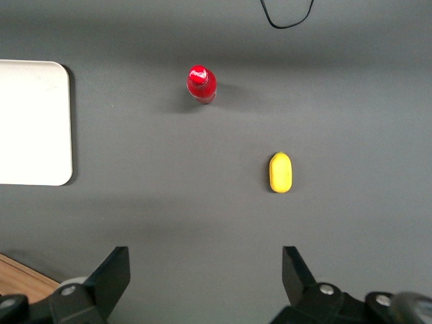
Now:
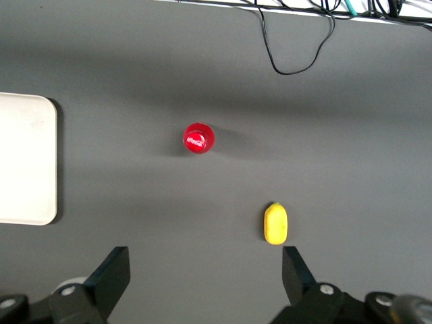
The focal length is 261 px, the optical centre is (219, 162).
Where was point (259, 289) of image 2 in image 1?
[268, 242]
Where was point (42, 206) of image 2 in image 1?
[59, 168]
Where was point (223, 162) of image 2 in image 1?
[227, 116]
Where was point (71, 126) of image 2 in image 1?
[83, 89]
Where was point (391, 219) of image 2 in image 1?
[394, 165]
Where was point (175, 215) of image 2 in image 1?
[183, 171]
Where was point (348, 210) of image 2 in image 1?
[351, 158]
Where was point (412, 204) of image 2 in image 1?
[415, 150]
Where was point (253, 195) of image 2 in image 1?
[257, 147]
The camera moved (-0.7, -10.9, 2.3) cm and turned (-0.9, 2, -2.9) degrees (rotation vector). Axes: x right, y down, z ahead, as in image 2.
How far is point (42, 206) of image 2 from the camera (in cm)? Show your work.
Match in image 1: (59, 168)
Lens distortion: small
Corrected for the turn = (59, 168) rotated by (0.9, -2, 2.9) degrees = (46, 155)
Shift in y = 155 - 206 = -51 px
Pixels from centre = 155 - 162 = -7 px
Depth = (focal length * move down - pixels from centre * move ahead) / shift = (261 * (-10.9) - (-7) * 2.3) / (-51) = (-2844.9 - (-16.1)) / (-51) = -2828.8 / (-51) = 55.5 cm
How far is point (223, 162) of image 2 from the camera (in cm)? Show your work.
Match in image 1: (227, 116)
Lens distortion: small
Corrected for the turn = (227, 116) rotated by (0.9, -2, 2.9) degrees = (220, 112)
Shift in y = 112 - 162 = -50 px
Pixels from centre = 112 - 162 = -50 px
Depth = (focal length * move down - pixels from centre * move ahead) / shift = (261 * (-10.9) - (-50) * 2.3) / (-50) = (-2844.9 - (-115)) / (-50) = -2729.9 / (-50) = 54.6 cm
